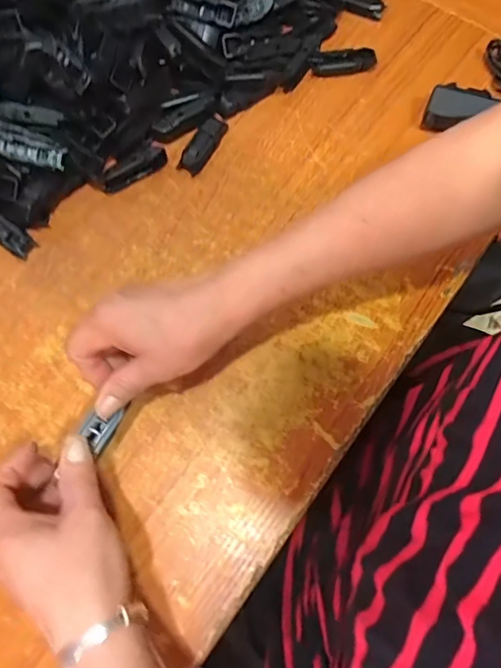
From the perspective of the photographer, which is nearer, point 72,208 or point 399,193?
point 399,193

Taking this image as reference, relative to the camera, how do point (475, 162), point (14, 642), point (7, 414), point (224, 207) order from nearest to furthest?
point (475, 162) < point (14, 642) < point (7, 414) < point (224, 207)

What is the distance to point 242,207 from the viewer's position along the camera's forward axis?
447mm

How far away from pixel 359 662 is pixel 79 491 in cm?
18.6

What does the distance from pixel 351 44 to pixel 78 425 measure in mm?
461

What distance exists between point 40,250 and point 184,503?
25.7 centimetres

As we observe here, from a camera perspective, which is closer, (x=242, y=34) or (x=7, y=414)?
(x=7, y=414)

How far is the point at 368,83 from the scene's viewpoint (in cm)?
48.9

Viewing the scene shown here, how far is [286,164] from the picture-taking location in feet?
1.520

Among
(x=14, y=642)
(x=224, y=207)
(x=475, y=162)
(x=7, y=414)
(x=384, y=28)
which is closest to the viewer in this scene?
(x=475, y=162)

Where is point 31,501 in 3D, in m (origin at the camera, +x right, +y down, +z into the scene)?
(-0.158, 0.120, 0.344)

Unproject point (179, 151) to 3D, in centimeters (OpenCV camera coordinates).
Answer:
(-6.9, -17.6, 46.2)

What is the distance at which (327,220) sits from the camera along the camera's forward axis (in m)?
0.303

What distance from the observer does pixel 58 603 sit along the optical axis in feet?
0.848

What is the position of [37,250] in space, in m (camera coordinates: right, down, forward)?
(-0.191, -0.075, 0.431)

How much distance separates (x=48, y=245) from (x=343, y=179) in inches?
10.96

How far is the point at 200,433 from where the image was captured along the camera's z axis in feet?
1.246

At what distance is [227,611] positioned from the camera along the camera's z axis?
33.7 cm

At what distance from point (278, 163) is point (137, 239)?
0.508ft

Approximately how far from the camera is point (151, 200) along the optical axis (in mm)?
448

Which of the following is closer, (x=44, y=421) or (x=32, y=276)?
(x=44, y=421)

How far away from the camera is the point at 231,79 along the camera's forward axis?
465 millimetres

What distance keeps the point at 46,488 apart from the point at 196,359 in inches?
6.25
